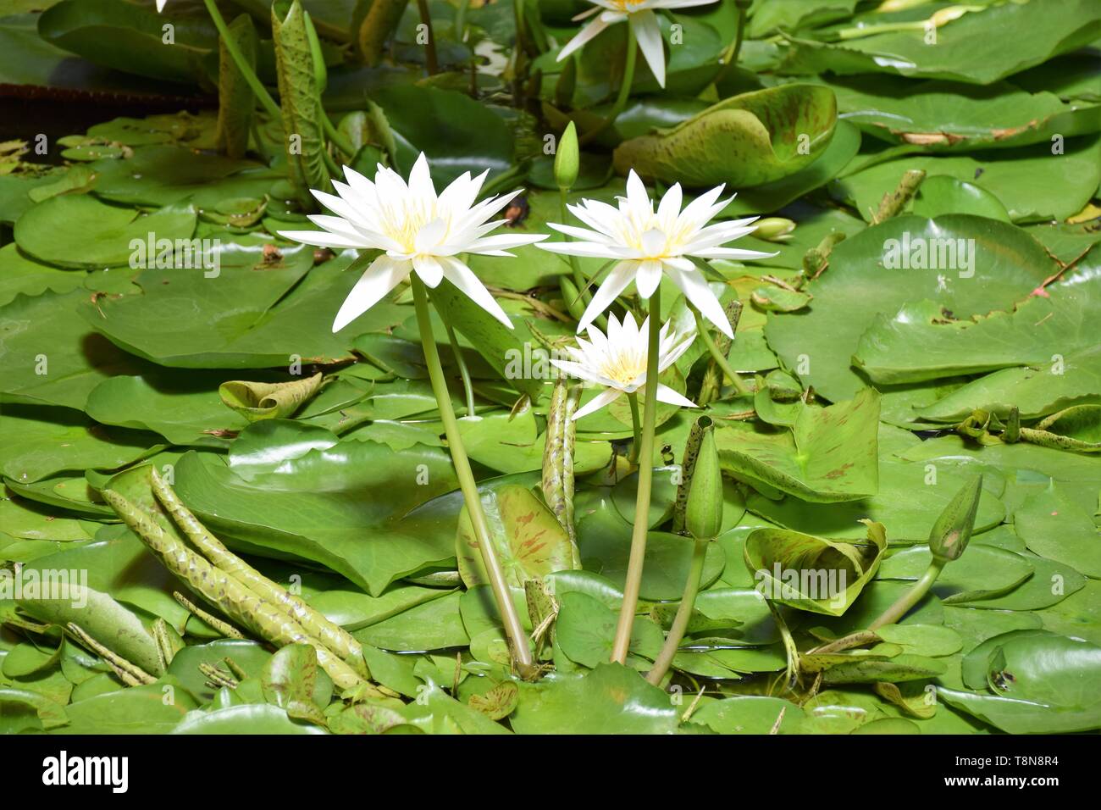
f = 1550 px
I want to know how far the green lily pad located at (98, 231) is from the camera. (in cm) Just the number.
113.7
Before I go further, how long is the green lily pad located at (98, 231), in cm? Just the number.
12.8
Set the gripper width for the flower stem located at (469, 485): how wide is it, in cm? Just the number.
0.8
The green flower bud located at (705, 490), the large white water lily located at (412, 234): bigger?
large white water lily
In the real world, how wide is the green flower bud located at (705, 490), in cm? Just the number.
1.4
